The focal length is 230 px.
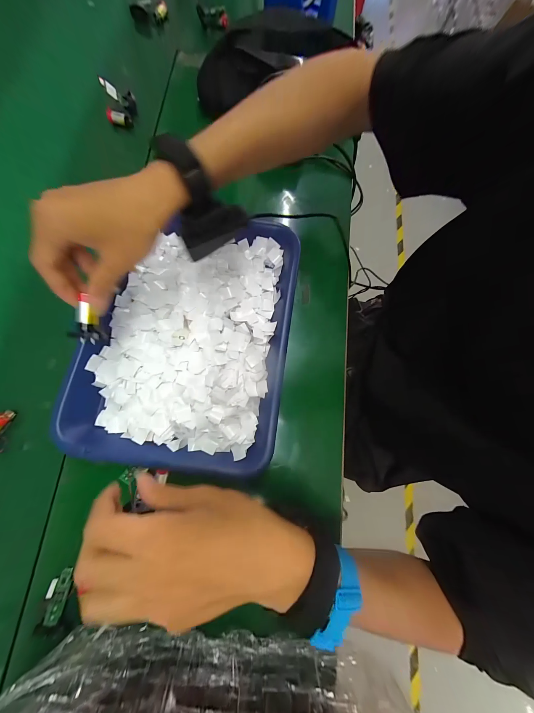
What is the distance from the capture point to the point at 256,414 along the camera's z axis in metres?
0.29

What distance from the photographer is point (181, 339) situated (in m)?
0.30

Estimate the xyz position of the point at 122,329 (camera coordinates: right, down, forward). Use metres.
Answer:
(-0.190, -0.035, 0.308)

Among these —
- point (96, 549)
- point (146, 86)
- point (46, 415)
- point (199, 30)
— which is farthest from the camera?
point (146, 86)

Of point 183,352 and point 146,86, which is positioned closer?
point 183,352

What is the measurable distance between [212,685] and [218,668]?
0.53 inches

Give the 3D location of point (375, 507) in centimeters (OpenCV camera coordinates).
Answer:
(23.5, 32.6, 50.4)

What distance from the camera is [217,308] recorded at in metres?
0.31

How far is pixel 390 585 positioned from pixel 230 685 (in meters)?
0.16

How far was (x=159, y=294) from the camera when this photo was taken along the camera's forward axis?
32.3 cm

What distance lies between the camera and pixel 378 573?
21.6cm

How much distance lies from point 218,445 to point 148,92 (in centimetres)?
89.7

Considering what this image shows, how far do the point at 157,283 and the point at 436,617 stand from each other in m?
0.46

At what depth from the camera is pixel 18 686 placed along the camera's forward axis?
0.18 meters

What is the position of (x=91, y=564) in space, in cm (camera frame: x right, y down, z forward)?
(-11.0, 12.9, 14.5)

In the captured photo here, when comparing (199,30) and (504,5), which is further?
(504,5)

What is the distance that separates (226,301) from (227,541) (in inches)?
10.01

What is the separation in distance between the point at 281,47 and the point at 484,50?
1.173ft

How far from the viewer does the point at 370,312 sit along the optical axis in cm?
40.2

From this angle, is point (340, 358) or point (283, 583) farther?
point (340, 358)

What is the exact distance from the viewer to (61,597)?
245 millimetres

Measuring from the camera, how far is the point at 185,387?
29.0cm

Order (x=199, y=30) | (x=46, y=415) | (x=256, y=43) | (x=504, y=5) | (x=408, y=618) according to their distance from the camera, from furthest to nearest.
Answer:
(x=504, y=5)
(x=199, y=30)
(x=256, y=43)
(x=46, y=415)
(x=408, y=618)
